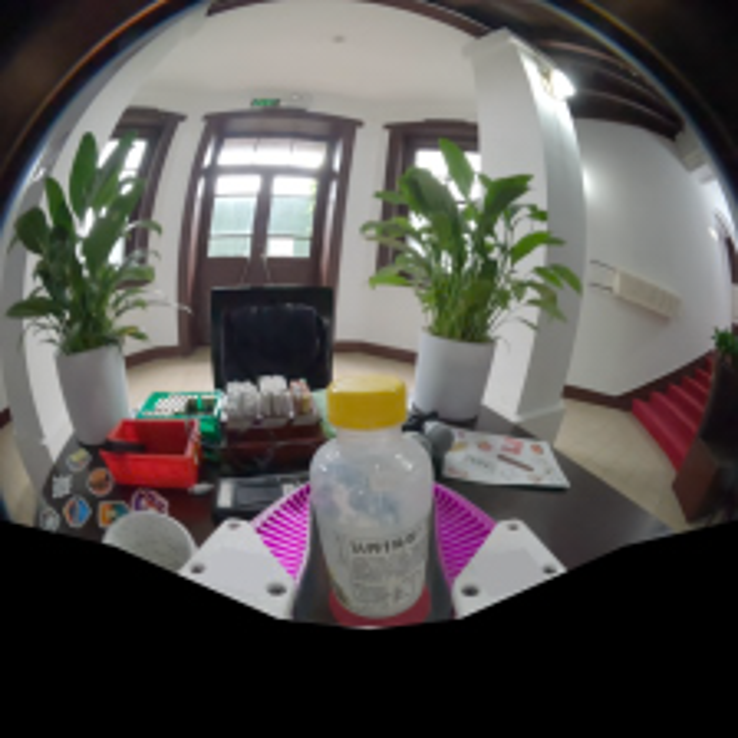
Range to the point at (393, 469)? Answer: Approx. 10.5cm
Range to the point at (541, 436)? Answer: Approx. 130.0cm
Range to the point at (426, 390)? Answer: Approx. 55.4cm
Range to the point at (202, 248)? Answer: Approx. 280.1cm
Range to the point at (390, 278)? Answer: Approx. 61.1cm
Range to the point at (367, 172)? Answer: Approx. 283.5cm
